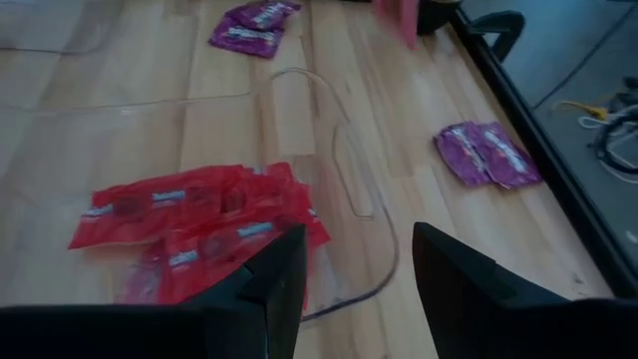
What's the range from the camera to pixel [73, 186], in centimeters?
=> 27.3 cm.
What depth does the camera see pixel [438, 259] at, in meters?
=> 0.083 m.
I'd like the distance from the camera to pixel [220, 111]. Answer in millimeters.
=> 346 mm.
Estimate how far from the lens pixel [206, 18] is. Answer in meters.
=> 0.433 m.
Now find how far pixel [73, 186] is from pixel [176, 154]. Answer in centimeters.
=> 8.7 cm.
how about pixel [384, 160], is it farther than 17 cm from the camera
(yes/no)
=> Yes.
